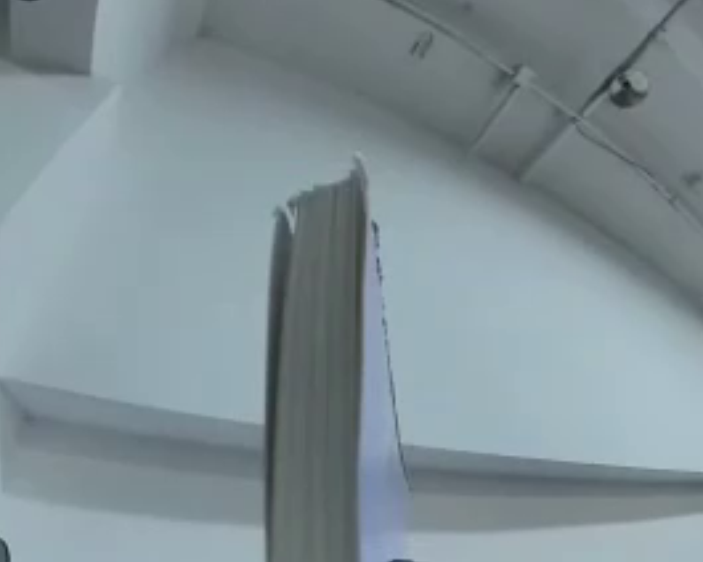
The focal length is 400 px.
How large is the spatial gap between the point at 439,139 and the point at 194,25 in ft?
3.93

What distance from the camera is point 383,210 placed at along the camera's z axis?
1.28 metres

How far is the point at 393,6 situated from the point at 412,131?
547mm

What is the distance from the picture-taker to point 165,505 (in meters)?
0.62

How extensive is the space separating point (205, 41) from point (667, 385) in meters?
2.59

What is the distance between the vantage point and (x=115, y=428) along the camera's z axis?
2.158 feet

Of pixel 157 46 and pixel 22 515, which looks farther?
pixel 157 46

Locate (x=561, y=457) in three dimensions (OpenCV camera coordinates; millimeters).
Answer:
(563, 454, 912)

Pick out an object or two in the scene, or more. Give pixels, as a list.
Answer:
- notebook [322,465]

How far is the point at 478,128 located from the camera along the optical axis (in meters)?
1.96

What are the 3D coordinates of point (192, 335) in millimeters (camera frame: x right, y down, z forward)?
(-295, 93, 713)

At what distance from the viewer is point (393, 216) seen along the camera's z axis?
1.28m

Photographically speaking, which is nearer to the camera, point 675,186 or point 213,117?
point 213,117

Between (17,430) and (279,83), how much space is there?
1.49m

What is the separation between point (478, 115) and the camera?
190.8cm

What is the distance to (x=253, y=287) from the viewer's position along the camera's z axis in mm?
848

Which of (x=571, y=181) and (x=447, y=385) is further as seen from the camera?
(x=571, y=181)

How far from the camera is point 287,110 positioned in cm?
145.8
